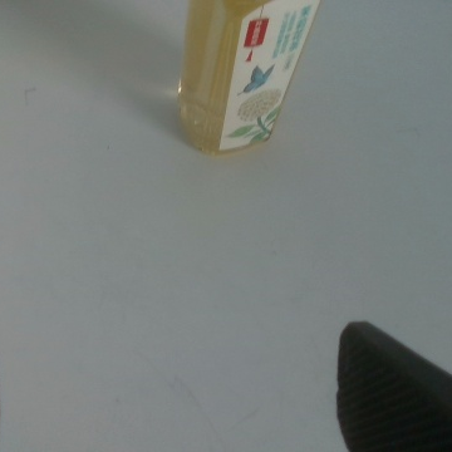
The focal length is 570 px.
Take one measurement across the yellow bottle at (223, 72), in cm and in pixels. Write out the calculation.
True size ≈ 6.0 cm
Edges: (184, 68), (289, 79)
Size in the image = √((289 - 184)² + (79 - 68)²) = 106 px
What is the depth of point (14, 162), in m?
0.373
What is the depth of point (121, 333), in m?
0.319
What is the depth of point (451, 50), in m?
0.435
